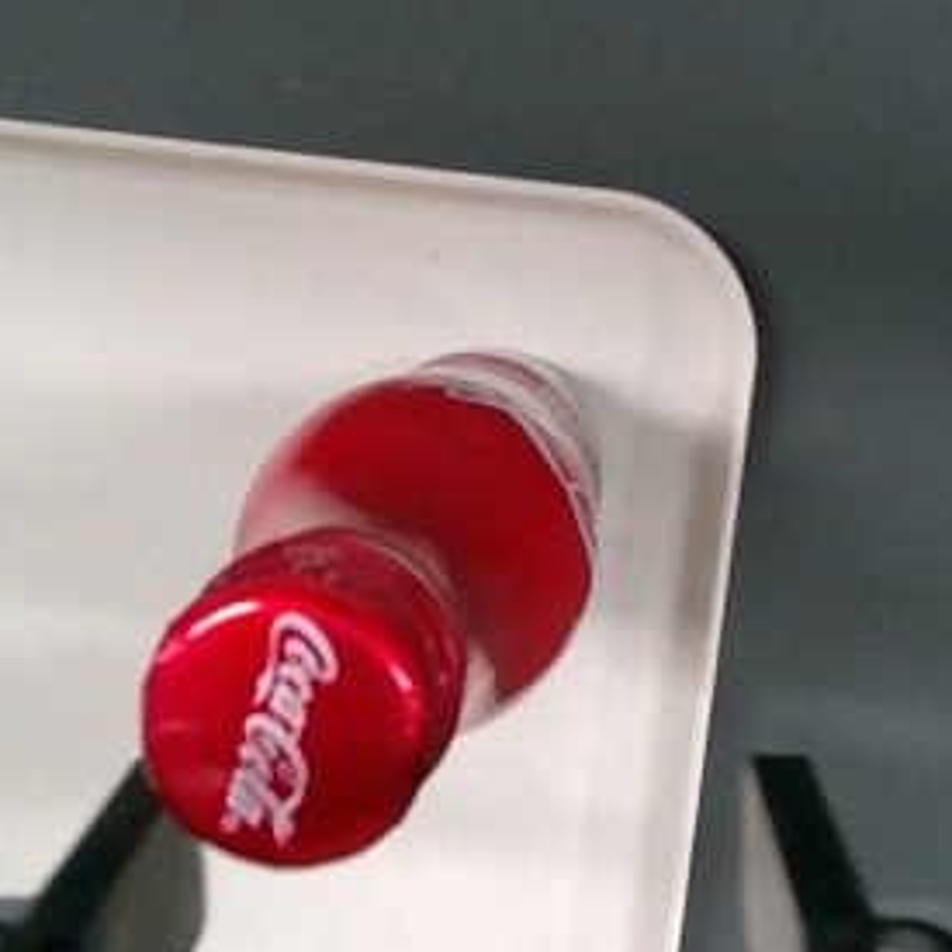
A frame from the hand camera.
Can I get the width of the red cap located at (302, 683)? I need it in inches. Approx. 1.1 inches
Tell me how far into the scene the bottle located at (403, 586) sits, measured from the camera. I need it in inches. Approx. 5.0 inches
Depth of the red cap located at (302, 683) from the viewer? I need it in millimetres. Approx. 120 millimetres
